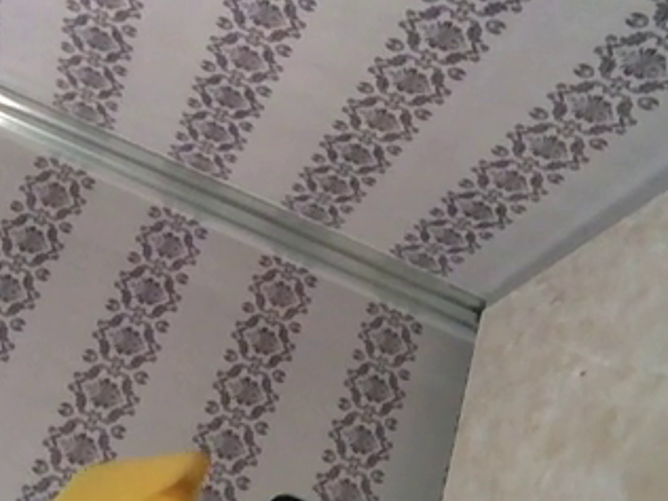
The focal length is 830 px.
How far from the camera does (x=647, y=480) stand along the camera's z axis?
55.2 centimetres

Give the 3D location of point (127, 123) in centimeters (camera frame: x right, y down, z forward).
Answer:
(-22.1, -13.6, 87.4)

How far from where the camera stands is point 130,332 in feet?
2.763

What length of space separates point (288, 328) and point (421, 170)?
22.9 cm

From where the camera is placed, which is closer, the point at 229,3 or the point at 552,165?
the point at 229,3

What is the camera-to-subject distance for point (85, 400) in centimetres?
79.8

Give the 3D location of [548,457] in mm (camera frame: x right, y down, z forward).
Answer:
(164, 161, 670)

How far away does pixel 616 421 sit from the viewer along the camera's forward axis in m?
0.610

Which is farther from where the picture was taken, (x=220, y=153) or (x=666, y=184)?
(x=220, y=153)

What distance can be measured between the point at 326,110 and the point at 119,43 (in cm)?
20.7

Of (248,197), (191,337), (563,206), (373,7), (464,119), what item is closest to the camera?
(373,7)

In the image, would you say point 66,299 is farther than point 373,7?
Yes

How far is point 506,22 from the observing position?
2.114ft

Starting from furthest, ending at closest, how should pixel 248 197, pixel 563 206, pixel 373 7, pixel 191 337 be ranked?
pixel 248 197
pixel 191 337
pixel 563 206
pixel 373 7

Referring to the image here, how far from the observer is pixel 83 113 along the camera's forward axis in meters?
0.875

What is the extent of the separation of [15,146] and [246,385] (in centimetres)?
36.0

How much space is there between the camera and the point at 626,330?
0.647 metres

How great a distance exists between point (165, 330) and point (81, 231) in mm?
141

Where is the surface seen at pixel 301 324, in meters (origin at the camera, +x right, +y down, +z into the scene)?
(-0.038, 0.081, 0.917)

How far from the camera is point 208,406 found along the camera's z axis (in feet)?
2.765

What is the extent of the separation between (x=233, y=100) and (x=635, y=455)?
464 millimetres

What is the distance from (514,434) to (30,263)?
0.498 metres

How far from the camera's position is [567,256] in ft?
2.587
